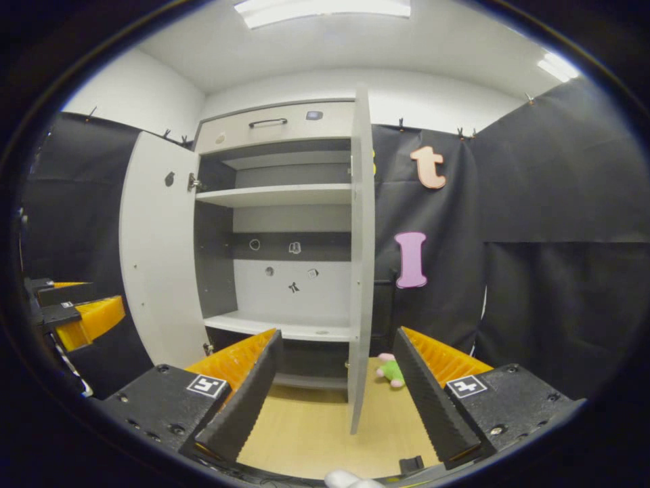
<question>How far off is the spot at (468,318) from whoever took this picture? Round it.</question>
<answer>1.01 meters</answer>
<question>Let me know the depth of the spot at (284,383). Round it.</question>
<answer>0.59 meters</answer>
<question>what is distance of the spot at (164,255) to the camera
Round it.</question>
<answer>0.46 meters</answer>
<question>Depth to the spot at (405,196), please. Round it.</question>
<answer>1.08 meters</answer>
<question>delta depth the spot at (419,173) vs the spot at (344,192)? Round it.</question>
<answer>0.50 meters</answer>
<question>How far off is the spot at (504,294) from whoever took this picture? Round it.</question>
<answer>0.83 meters</answer>
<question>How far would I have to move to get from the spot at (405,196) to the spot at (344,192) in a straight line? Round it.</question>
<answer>0.64 meters</answer>
